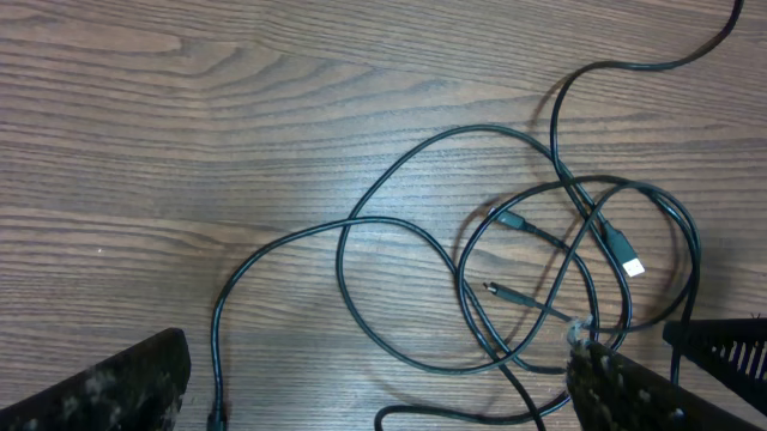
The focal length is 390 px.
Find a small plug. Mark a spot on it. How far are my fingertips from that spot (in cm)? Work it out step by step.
Where the fingertips would meet: at (381, 354), depth: about 9.5 cm
Small plug: at (618, 244), depth: about 30.4 cm
Ahead = object depth - fingertip depth = 30.4 - 9.5 = 20.9 cm
Right of the fingertips: about 18.5 cm
Down from the fingertips: about -1.1 cm
Total distance = sqrt(ahead^2 + right^2 + down^2) = sqrt(20.9^2 + 18.5^2 + (-1.1)^2) = 27.9 cm
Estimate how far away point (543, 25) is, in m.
0.31
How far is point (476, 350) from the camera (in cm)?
28.9
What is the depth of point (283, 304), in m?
0.27
